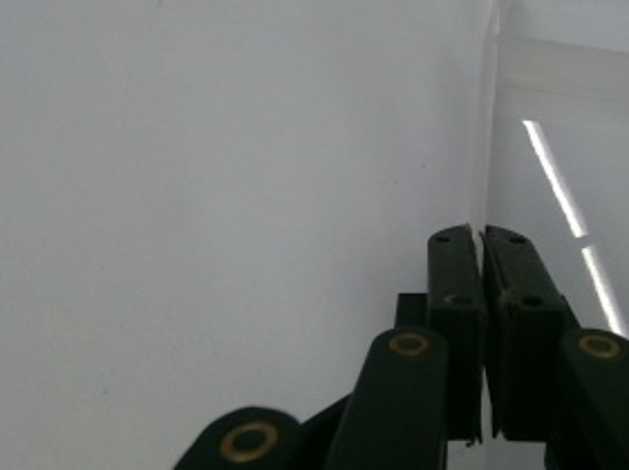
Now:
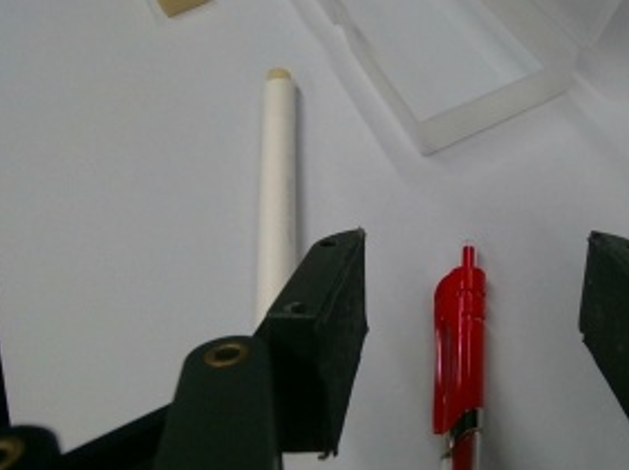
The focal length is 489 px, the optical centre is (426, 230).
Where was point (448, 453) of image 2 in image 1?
out of view
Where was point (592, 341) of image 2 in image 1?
on the gripper
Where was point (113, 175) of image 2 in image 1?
out of view
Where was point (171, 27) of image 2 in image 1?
out of view
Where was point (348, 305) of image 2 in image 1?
on the gripper
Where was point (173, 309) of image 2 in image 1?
out of view
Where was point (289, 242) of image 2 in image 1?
out of view
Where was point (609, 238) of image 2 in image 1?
on the gripper
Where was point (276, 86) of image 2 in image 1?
out of view
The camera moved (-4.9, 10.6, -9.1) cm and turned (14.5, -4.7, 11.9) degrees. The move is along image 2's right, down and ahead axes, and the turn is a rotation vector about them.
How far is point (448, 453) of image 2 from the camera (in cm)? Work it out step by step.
Match in image 1: out of view, so can't triangulate
Depth by eye ≈ 13.5 cm
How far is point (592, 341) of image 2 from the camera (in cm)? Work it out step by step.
Match in image 1: it moves with the camera, so can't triangulate
Depth by eye ≈ 9.8 cm
